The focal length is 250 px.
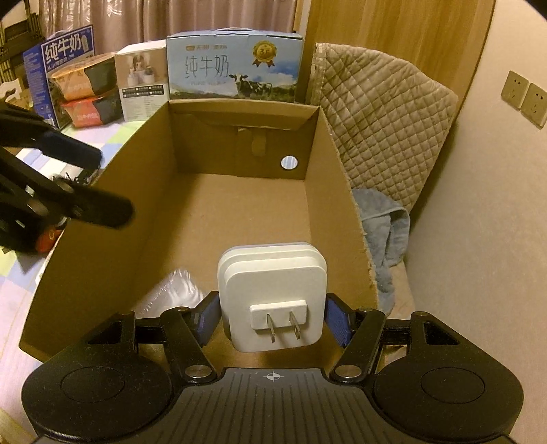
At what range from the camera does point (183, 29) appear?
41.04 inches

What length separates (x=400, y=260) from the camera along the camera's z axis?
0.711 metres

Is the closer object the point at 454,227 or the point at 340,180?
the point at 340,180

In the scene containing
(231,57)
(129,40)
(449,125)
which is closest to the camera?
(231,57)

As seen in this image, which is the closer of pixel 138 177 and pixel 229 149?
pixel 138 177

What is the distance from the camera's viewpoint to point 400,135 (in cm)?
59.3

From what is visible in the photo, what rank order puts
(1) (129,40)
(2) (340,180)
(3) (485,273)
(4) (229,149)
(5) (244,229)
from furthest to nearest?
(1) (129,40)
(3) (485,273)
(4) (229,149)
(5) (244,229)
(2) (340,180)

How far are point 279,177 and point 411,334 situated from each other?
35.1 cm

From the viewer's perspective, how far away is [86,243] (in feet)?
0.557

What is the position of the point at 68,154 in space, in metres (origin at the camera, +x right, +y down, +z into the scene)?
(-0.155, -0.062, 0.142)

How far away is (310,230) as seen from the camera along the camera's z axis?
1.104ft

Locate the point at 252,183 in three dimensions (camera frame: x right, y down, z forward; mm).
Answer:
(-31, -81, 387)

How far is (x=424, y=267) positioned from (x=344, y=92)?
60.6 cm

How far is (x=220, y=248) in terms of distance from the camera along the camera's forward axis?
0.306 m

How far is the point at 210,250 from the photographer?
303 mm

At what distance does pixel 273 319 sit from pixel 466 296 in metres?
0.673

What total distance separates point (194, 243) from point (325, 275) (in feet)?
0.734

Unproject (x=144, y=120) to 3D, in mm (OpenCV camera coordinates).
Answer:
(-305, -277, 513)

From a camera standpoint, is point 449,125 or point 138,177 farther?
point 449,125

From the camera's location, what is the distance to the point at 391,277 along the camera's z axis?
0.633 m

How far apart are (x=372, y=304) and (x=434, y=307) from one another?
0.713m

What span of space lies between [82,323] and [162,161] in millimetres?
237

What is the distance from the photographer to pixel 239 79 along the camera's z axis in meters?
0.450
